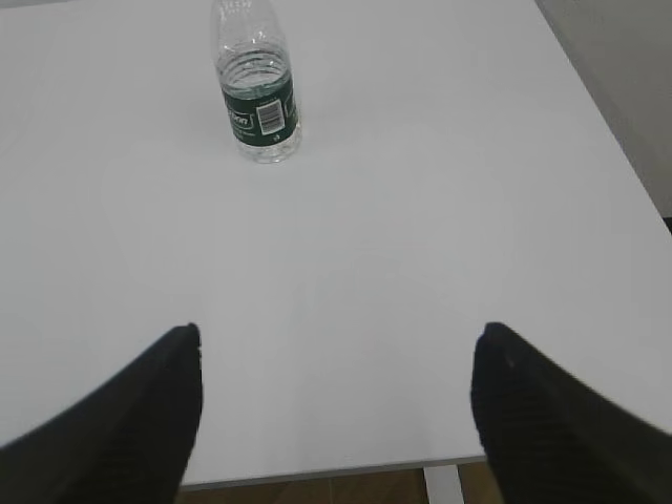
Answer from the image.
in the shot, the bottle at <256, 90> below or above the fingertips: above
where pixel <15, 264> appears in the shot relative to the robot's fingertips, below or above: above
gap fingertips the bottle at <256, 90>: 317 millimetres
